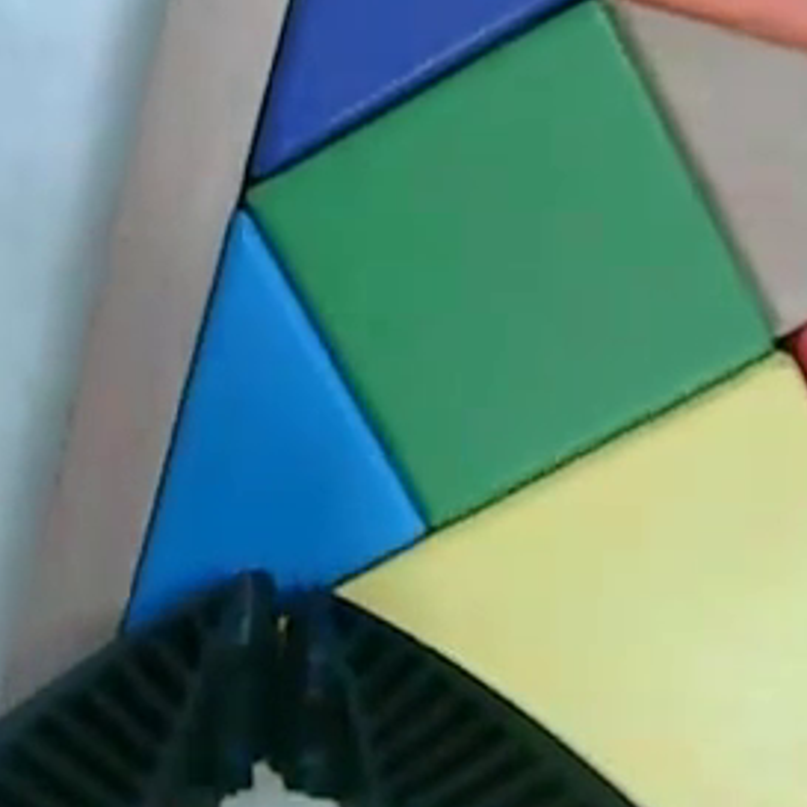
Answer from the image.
[request] Does the green square stretch wider than 4.7 centimeters?
[reply] no
[request] Compute the depth of the small light blue triangle located at <252, 450> in camera coordinates. (Unit: centimeters) Just the number.
[reply] 12.5
[request] Any idea how far the green square located at <515, 276> is from the square wooden tray located at <146, 232>? (Unit: centimeters) Just the number.
[reply] 3.4
[request] How far is the yellow triangle located at <707, 645> from the small light blue triangle located at <252, 450>? (Unit: centimeters) Just the number.
[reply] 4.8
